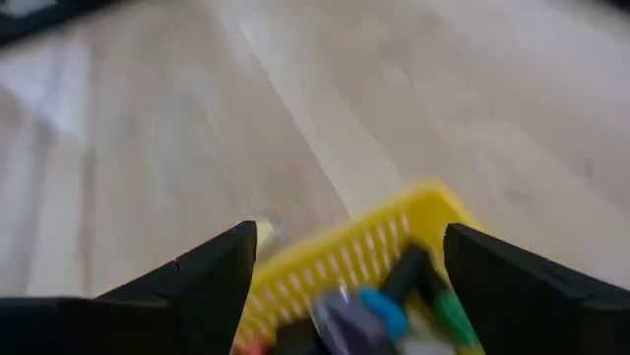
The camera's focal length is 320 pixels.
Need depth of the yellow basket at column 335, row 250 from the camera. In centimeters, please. 15.0 cm
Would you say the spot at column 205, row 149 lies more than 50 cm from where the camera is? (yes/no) no
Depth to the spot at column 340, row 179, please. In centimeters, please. 23.2 cm
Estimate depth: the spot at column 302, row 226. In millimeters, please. 216 mm
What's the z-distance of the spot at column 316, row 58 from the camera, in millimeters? 323 mm
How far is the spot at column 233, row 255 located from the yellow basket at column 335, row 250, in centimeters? 7.4 cm
